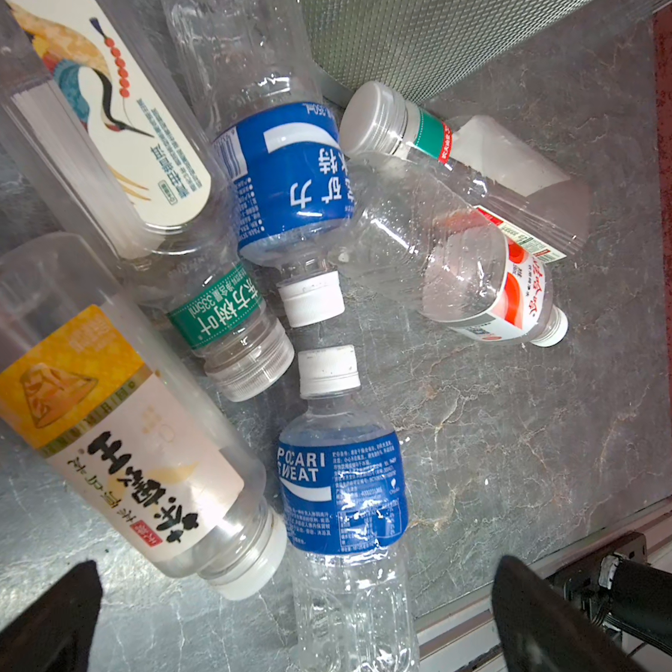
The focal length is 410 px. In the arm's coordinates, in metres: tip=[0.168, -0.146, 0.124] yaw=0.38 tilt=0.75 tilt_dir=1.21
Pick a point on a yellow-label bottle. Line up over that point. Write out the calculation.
Yellow-label bottle: pixel (111, 417)
Spot straight below the gripper: (200, 512)
Offset right in the picture ≈ -0.031 m
Offset up in the picture ≈ 0.034 m
Picture right, in the arm's axes = (cos(yaw), sin(yaw)) = (cos(0.38), sin(0.38)) = (0.929, 0.371)
Picture up, in the arm's axes = (-sin(yaw), cos(yaw)) = (-0.371, 0.929)
Move = offset right · picture right + offset up · picture up = -0.031 · (0.929, 0.371) + 0.034 · (-0.371, 0.929) = (-0.041, 0.020) m
Target = tip + move = (0.168, -0.146) + (-0.041, 0.020) = (0.127, -0.126) m
Length of the move = √((-0.041)² + 0.020²) = 0.046 m
Already lined up (within 0.02 m)? 0.046 ≥ 0.02, so no
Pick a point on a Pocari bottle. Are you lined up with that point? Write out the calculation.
Pocari bottle: pixel (342, 487)
Spot straight below the gripper: (200, 512)
Offset right in the picture ≈ 0.065 m
Offset up in the picture ≈ -0.001 m
Picture right, in the arm's axes = (cos(yaw), sin(yaw)) = (cos(0.38), sin(0.38)) = (0.929, 0.371)
Picture up, in the arm's axes = (-sin(yaw), cos(yaw)) = (-0.371, 0.929)
Move = offset right · picture right + offset up · picture up = 0.065 · (0.929, 0.371) + (-0.001) · (-0.371, 0.929) = (0.061, 0.023) m
Target = tip + move = (0.168, -0.146) + (0.061, 0.023) = (0.229, -0.123) m
Length of the move = √(0.061² + 0.023²) = 0.065 m
Lined up (within 0.02 m)? 0.065 ≥ 0.02, so no
